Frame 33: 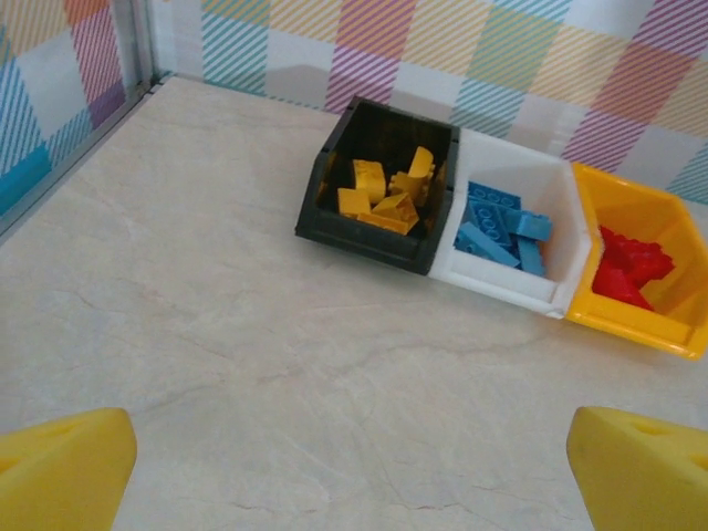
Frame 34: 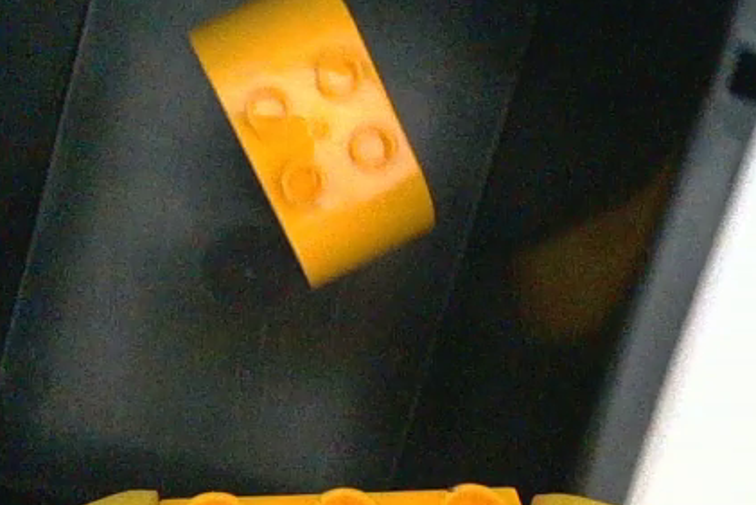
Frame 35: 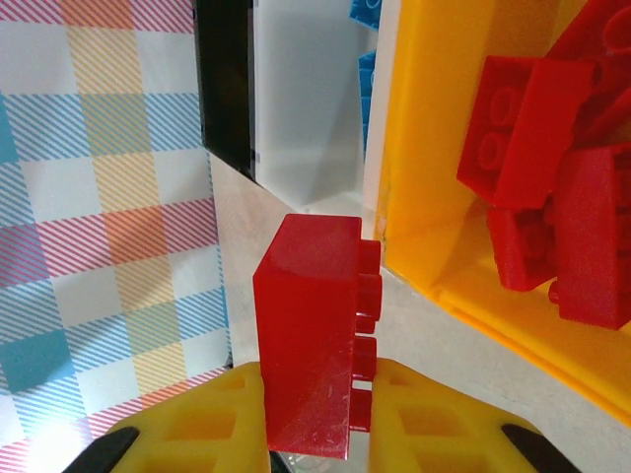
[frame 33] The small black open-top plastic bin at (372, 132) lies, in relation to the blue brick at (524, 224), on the left side of it in the image.
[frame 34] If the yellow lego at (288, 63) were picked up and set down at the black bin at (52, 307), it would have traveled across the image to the left.
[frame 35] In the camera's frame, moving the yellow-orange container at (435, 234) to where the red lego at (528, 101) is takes 1.5 cm right, 4.2 cm up and 4.7 cm back.
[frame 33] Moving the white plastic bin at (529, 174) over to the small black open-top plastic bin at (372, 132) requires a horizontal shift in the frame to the left.
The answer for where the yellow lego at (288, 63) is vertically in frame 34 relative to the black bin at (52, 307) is up.
